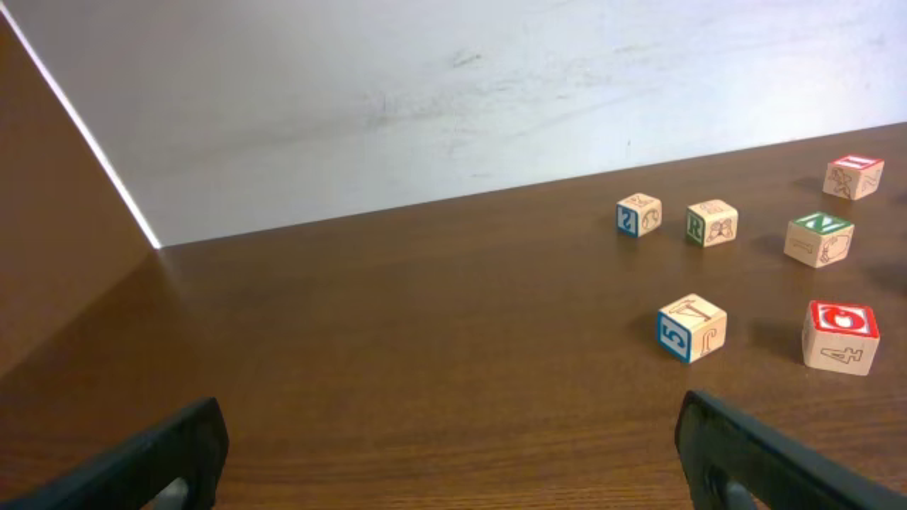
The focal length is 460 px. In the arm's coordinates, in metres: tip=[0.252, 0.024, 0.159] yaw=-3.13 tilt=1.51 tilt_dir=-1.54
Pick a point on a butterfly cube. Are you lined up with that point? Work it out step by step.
Butterfly cube: at (819, 233)
Going straight down, the gripper lands: below the image
Error right in the image ≈ 0.258 m
Error up in the image ≈ 0.248 m
Image right, in the arm's axes = (cos(yaw), sin(yaw)) = (cos(-3.13), sin(-3.13)) = (-1.000, -0.012)
Image up, in the arm's axes = (-sin(yaw), cos(yaw)) = (0.012, -1.000)
Move = error right × image right + error up × image up = 0.258 × (-1.000, -0.012) + 0.248 × (0.012, -1.000) = (-0.255, -0.251) m
New position = tip + move = (0.252, 0.024) + (-0.255, -0.251) = (-0.003, -0.227) m
Distance to move = √((-0.255)² + (-0.251)²) = 0.358 m
Lined up (within 0.02 m)? 0.358 ≥ 0.02, so no
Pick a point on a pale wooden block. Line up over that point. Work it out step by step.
Pale wooden block: at (842, 337)
Going straight down, the gripper lands: below the image
Error right in the image ≈ 0.202 m
Error up in the image ≈ 0.142 m
Image right, in the arm's axes = (cos(yaw), sin(yaw)) = (cos(-3.13), sin(-3.13)) = (-1.000, -0.012)
Image up, in the arm's axes = (-sin(yaw), cos(yaw)) = (0.012, -1.000)
Move = error right × image right + error up × image up = 0.202 × (-1.000, -0.012) + 0.142 × (0.012, -1.000) = (-0.200, -0.144) m
New position = tip + move = (0.252, 0.024) + (-0.200, -0.144) = (0.052, -0.120) m
Distance to move = √((-0.200)² + (-0.144)²) = 0.246 m
Lined up before moving (within 0.02 m)? 0.246 ≥ 0.02, so no
